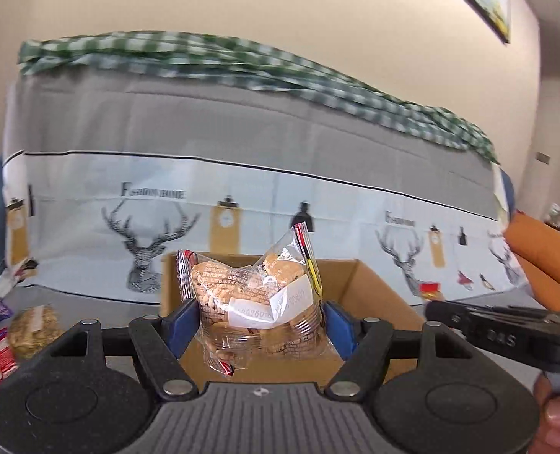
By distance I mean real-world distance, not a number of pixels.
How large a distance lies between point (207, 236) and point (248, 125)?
24.6cm

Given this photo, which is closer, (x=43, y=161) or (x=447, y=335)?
(x=447, y=335)

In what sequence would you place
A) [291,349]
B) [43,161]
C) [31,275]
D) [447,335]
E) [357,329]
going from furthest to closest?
1. [43,161]
2. [31,275]
3. [291,349]
4. [357,329]
5. [447,335]

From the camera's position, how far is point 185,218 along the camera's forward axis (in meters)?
0.531

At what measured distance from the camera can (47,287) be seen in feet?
1.126

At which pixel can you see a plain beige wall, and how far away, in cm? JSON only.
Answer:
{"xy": [271, 20], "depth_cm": 64.0}

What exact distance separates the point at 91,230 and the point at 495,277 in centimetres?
122.2

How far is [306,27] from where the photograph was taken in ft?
2.223

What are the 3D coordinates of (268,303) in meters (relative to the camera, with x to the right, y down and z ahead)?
(-0.005, 0.037, 0.134)

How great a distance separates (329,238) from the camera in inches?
25.51

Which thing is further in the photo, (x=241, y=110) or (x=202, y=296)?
(x=241, y=110)

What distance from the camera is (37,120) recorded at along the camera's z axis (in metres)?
0.373

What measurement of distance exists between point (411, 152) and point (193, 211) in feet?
2.054

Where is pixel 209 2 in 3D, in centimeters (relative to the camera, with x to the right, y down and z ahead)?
(-17.6, -60.4, 56.6)

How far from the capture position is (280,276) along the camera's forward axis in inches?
5.62

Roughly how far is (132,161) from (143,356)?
1.683ft

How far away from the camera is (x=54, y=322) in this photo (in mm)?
254

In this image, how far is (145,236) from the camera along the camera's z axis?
494 mm
